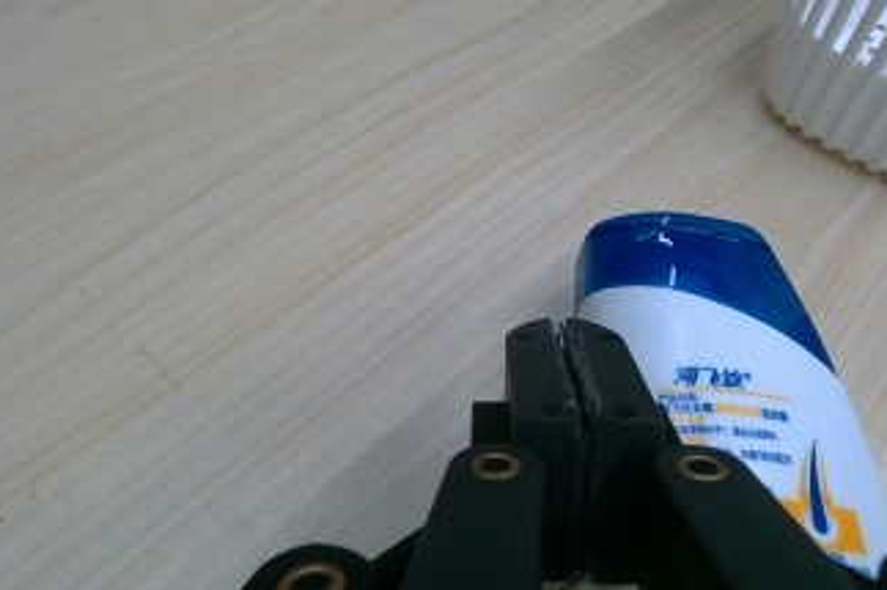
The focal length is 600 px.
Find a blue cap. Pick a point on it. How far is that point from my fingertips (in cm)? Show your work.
Where the fingertips would meet: at (559, 369), depth ≈ 11.4 cm
Blue cap: at (704, 256), depth ≈ 12.4 cm
Forward = object depth - fingertip depth = 12.4 - 11.4 = 1.0 cm
Right of the fingertips ≈ 3.1 cm
Down from the fingertips ≈ -2.3 cm
Straight-line distance = √(forward² + right² + down²) = √(1.0² + 3.1² + (-2.3)²) = 4.0 cm
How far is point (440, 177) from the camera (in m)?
0.181
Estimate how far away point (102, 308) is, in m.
0.150
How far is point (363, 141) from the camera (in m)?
0.187
